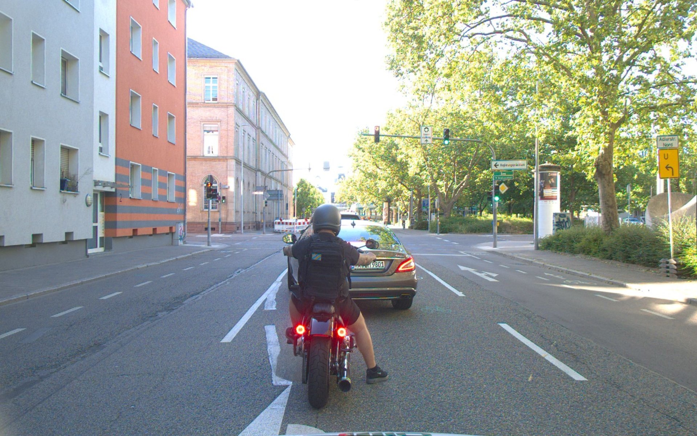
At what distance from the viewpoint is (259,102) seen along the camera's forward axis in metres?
60.6

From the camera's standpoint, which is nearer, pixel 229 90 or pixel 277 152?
pixel 229 90

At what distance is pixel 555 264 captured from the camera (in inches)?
758

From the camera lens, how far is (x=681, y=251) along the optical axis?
15.4 meters

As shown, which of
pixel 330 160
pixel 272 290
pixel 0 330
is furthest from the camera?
pixel 330 160

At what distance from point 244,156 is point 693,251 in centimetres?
4355

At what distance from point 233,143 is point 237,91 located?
4.65 m

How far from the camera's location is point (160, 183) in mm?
27022

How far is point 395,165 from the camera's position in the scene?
234 feet

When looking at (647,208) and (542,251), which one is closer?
(647,208)

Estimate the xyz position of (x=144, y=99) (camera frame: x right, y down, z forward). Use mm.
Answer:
(-8860, -4648, 24767)

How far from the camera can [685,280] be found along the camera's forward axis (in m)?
14.0

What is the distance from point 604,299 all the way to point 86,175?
15821 millimetres

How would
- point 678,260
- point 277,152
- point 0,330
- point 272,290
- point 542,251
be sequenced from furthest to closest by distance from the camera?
point 277,152 → point 542,251 → point 678,260 → point 272,290 → point 0,330

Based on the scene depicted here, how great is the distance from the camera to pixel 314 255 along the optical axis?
4.94 m

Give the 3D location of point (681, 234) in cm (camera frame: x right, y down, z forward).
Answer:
(877, 51, 1573)

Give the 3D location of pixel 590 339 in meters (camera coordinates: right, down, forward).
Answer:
(3.07, 1.55, 7.62)

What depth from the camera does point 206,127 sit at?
48.2 meters

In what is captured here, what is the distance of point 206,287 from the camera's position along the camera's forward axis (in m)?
13.2

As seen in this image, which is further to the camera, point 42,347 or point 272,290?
point 272,290

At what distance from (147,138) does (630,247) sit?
1927cm

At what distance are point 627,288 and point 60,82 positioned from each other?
53.8 ft

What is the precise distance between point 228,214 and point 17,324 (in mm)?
39867
